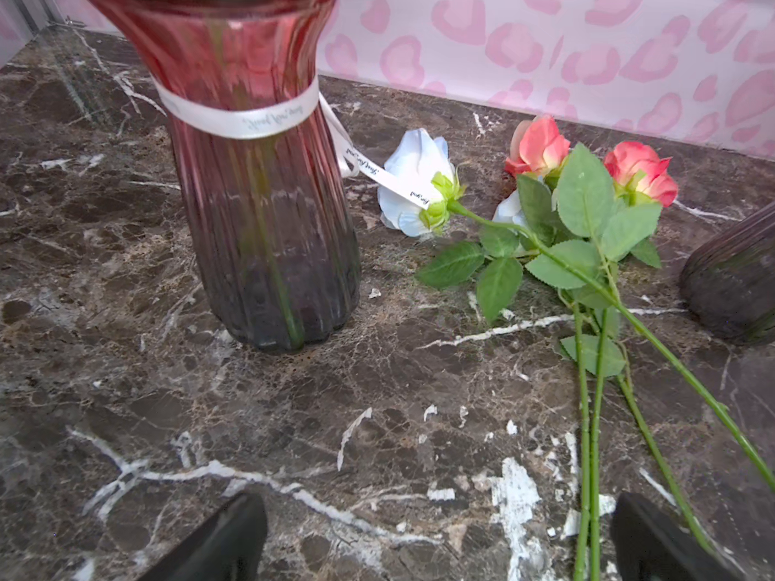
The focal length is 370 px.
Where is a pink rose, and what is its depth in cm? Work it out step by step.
Position in the image: (631, 158)
Opposite edges: (607, 154), (677, 185)
Apparent span = sqrt((677 - 607)**2 + (185 - 154)**2) = 77 px
Real span ~ 7.6 cm
Depth = focal length * real span / apparent span = 370 * 7.6 / 77 = 36.5 cm
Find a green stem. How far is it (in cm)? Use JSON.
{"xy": [583, 382], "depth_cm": 29.1}
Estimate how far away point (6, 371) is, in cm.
22.9
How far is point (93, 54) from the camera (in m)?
0.387
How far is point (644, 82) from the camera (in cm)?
49.4
